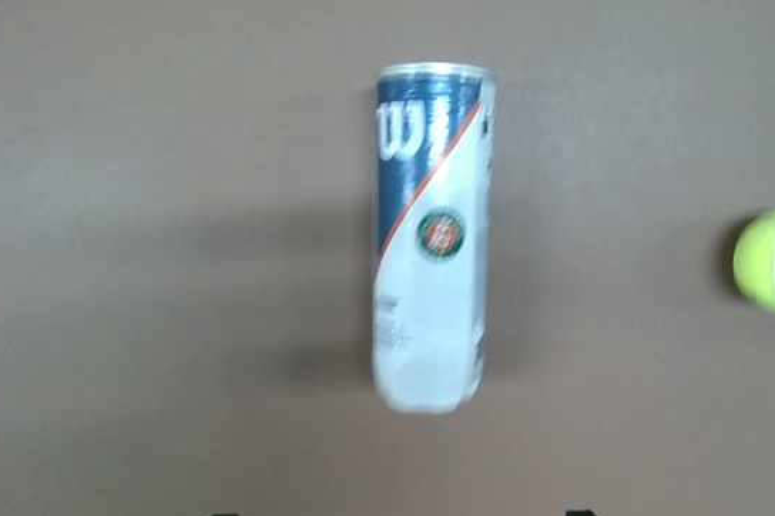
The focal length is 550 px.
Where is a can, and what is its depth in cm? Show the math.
Location: (435, 107)
Endpoints: (423, 411), (437, 62)
Span in the image = sqrt((437 - 423)**2 + (411 - 62)**2) = 349 px
Physical span ~ 20.8 cm
Distance from the camera = focal length * physical span / span in the image = 550 * 20.8 / 349 = 32.8 cm
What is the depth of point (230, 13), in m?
0.362
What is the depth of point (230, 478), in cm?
44.6
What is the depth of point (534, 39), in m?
0.362
